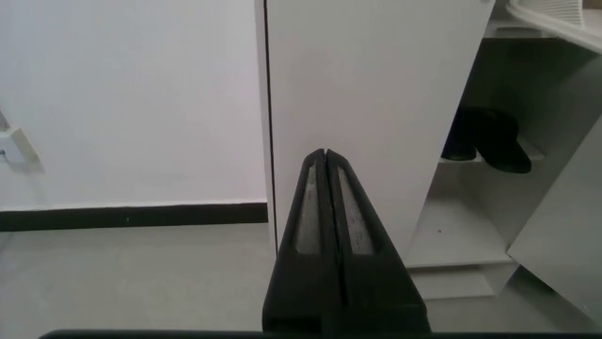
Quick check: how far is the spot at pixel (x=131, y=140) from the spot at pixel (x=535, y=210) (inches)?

Best guess: 29.4 in.

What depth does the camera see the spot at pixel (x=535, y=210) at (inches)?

Roughly 19.7 in from the viewpoint.

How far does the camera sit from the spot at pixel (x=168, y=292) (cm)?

64.6 cm or so.

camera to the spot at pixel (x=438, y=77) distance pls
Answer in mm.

The depth is 332 mm.

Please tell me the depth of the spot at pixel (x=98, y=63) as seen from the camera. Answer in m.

Roughly 0.535 m.

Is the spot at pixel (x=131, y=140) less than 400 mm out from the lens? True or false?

false

